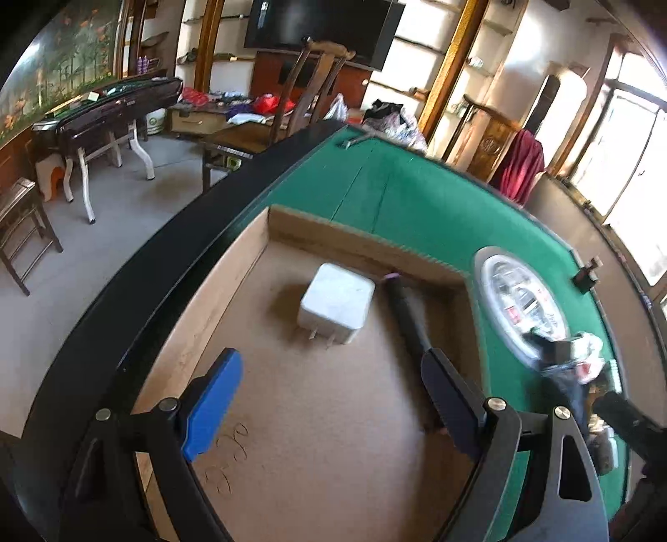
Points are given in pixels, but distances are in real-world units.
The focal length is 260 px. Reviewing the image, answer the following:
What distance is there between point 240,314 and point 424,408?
0.507ft

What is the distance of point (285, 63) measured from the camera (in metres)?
1.627

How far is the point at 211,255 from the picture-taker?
21.1 cm

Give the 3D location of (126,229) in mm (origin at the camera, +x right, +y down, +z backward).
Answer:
(-1180, -298, -1097)

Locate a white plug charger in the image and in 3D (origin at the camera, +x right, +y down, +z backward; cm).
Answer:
(337, 307), at (0.3, 1.9, -17.9)

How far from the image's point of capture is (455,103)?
4.976 feet

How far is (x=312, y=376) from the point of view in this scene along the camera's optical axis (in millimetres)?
165

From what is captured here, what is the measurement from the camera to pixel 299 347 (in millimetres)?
177

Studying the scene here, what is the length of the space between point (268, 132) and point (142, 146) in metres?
1.733

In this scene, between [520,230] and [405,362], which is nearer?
[405,362]

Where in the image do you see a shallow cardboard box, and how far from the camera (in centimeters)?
(367, 244), 23.2 centimeters

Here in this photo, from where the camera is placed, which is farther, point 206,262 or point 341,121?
point 341,121

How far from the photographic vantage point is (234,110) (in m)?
1.669

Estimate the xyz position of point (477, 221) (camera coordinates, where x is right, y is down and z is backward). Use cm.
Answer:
(26.6, -11.1, -41.0)

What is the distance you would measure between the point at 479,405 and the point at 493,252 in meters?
0.364

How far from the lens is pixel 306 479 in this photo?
119 millimetres

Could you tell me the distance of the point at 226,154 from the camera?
940 mm

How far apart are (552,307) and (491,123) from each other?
3.658ft
